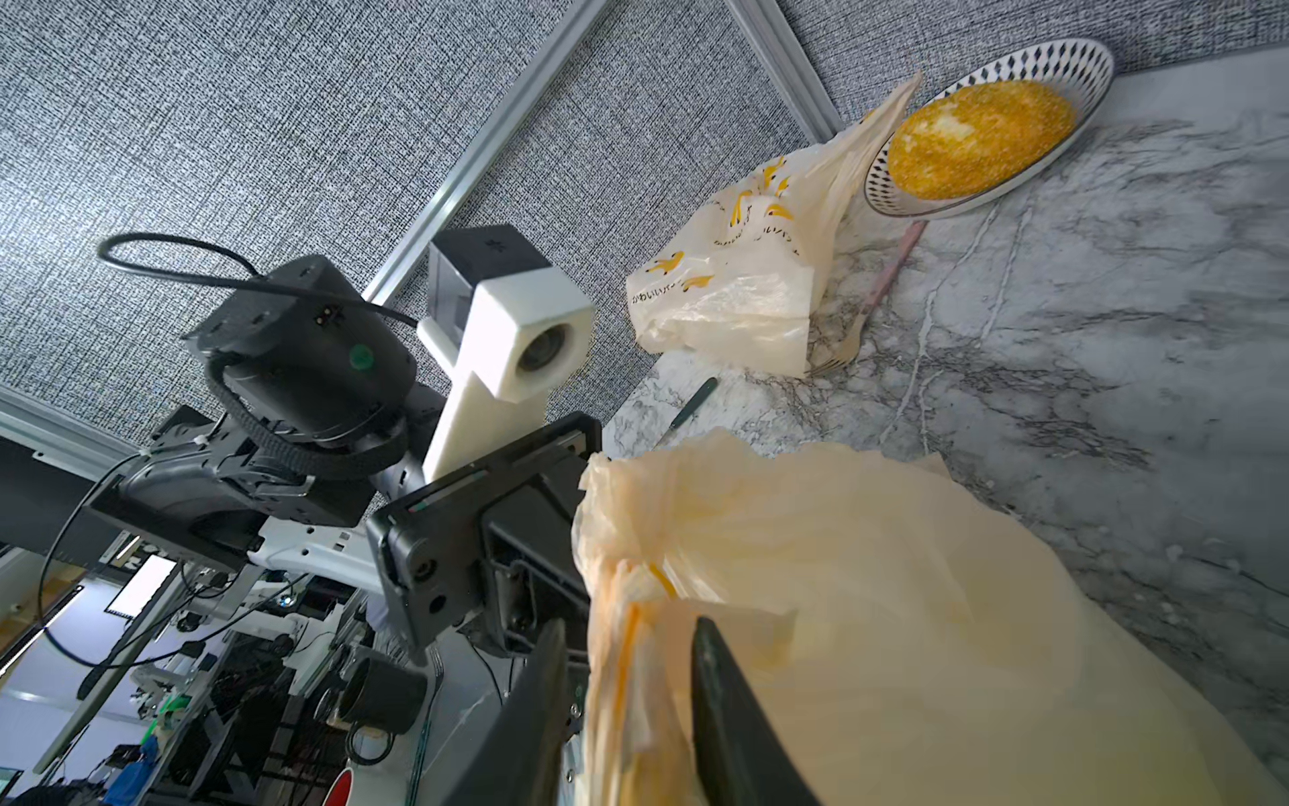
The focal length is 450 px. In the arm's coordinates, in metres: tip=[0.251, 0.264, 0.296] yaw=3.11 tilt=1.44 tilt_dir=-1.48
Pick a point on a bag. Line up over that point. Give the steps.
Bag: at (727, 295)
Spot straight below the gripper: (631, 648)
Gap right in the picture ≈ -0.007 m (measured in the arm's xy plane; from this camera angle, the point appears right of the landing spot)
Gap up in the picture ≈ 0.411 m
Picture right, in the arm's axes = (cos(yaw), sin(yaw)) = (cos(3.11), sin(3.11)) = (-1.000, 0.032)
Picture up, in the arm's axes = (-sin(yaw), cos(yaw)) = (-0.032, -1.000)
Move = gap right · picture right + gap up · picture up = -0.007 · (-1.000, 0.032) + 0.411 · (-0.032, -1.000) = (-0.006, -0.411) m
New position = tip + move = (0.251, 0.264) + (-0.006, -0.411) = (0.245, -0.147) m
Distance to move = √((-0.006)² + (-0.411)²) = 0.411 m
Already lined up (within 0.02 m)? 0.411 ≥ 0.02, so no
